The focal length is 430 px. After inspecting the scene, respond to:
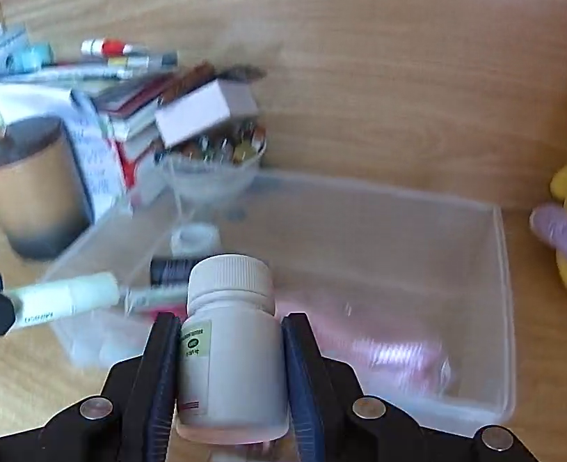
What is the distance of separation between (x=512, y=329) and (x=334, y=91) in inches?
10.82

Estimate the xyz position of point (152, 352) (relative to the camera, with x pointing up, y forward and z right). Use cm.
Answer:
(-2.9, 9.6, -3.1)

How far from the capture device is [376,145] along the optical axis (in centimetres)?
40.3

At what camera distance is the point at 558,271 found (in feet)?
1.043

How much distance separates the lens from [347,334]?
0.629 feet

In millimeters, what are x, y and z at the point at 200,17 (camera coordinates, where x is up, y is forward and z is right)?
(210, 381, -77)

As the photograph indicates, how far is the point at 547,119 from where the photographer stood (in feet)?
1.079

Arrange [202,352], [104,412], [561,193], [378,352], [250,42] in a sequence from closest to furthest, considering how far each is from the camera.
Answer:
[104,412] < [202,352] < [378,352] < [561,193] < [250,42]

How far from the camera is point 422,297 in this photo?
307 millimetres

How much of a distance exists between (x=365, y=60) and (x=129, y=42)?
25.5 centimetres

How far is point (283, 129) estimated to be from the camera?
425 millimetres

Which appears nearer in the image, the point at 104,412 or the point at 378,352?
the point at 104,412

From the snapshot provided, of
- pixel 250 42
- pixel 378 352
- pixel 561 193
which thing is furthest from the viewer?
pixel 250 42

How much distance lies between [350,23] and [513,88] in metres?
0.156

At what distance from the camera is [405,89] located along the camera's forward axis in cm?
36.3

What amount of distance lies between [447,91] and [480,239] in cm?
14.4

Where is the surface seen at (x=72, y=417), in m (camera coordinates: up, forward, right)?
(-0.037, 0.071, -0.040)

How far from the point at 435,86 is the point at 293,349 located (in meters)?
0.323

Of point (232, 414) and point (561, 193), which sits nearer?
point (232, 414)

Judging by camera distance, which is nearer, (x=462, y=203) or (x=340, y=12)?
(x=462, y=203)

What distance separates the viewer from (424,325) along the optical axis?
0.288 m

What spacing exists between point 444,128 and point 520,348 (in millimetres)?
206

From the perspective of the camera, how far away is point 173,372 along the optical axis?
100mm
